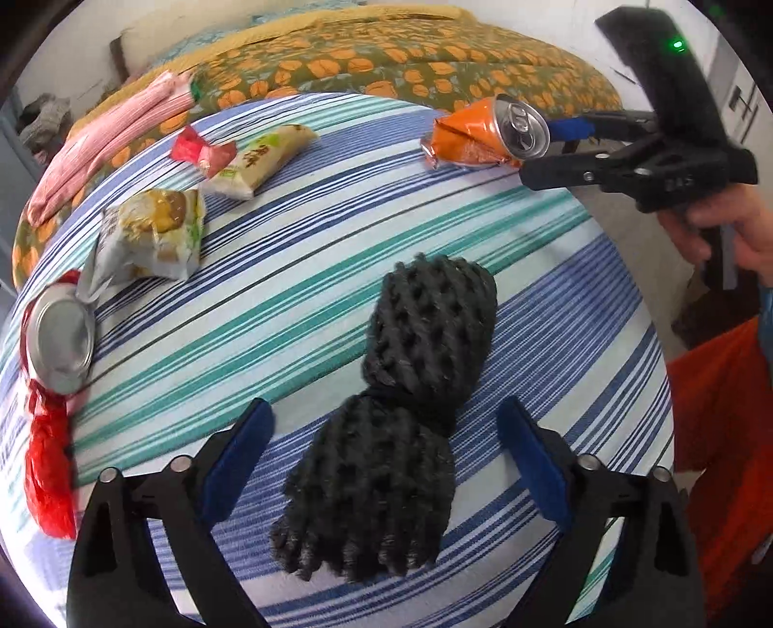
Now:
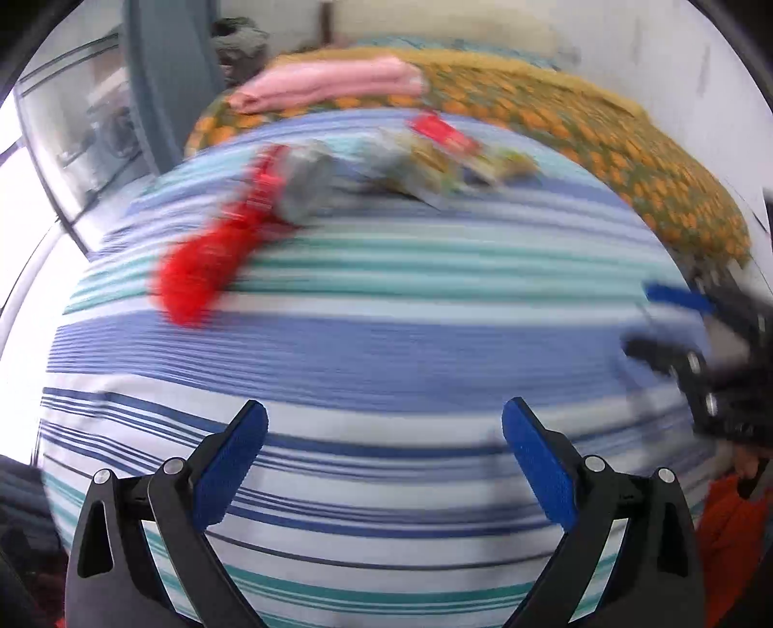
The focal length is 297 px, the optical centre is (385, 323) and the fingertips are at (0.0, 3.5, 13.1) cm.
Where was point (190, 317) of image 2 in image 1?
[68, 527]
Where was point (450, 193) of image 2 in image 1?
[202, 245]
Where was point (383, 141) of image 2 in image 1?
[107, 230]
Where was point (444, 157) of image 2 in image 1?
[183, 201]
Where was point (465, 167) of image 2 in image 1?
[213, 192]
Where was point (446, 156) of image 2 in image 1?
[189, 191]
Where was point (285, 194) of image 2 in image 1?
[48, 372]
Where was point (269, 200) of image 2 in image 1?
[43, 386]
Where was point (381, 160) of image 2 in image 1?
[107, 261]
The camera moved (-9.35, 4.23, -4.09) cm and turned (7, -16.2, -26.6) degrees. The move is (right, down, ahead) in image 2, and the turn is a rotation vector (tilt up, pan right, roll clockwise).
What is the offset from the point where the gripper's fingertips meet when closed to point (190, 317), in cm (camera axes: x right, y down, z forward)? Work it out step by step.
In image 1: (68, 527)
Lens distortion: too large to triangulate
Depth by eye ≈ 14.6 cm
Right of the camera ≈ -11.4 cm
Down from the camera ≈ -0.4 cm
From the fingertips = (right, down, depth) − fingertips = (-11.4, -0.4, 14.6) − (0.0, 3.5, 13.1) = (-11.4, -3.9, 1.5) cm
Between the fingers? no
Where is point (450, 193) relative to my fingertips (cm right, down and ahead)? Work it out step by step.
In image 1: (202, 245)
Lens distortion: too large to triangulate
Depth by eye ≈ 21.6 cm
Right of the camera ≈ 5.2 cm
Down from the camera ≈ -10.3 cm
From the fingertips = (right, down, depth) − fingertips = (5.2, -10.3, 21.6) − (0.0, 3.5, 13.1) = (5.2, -13.8, 8.5) cm
Between the fingers? no
